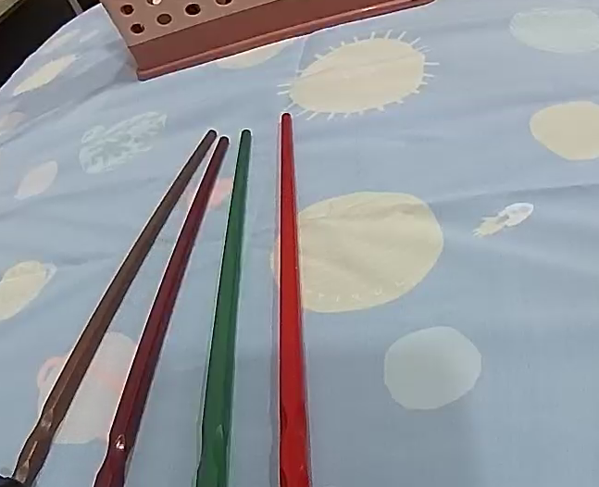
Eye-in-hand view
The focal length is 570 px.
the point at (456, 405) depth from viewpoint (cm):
12.8
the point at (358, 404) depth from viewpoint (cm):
13.7
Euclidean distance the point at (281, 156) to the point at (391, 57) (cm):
8.0
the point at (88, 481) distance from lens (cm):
14.4
